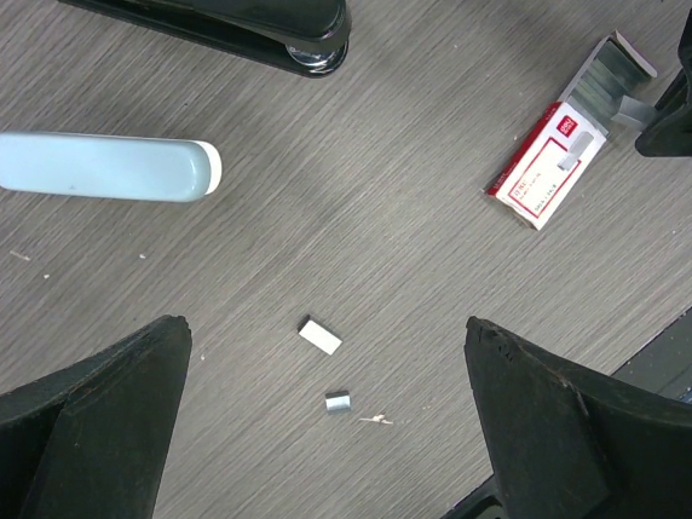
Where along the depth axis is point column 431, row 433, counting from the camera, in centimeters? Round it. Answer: It's about 33 centimeters away.
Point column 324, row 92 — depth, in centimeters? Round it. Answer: Point column 324, row 92 sits about 27 centimeters away.
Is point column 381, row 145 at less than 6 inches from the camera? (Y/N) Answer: N.
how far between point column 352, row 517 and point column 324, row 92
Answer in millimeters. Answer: 292 millimeters or so.
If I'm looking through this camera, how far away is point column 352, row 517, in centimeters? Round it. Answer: Point column 352, row 517 sits about 34 centimeters away.
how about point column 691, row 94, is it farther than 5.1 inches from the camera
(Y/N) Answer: Y.
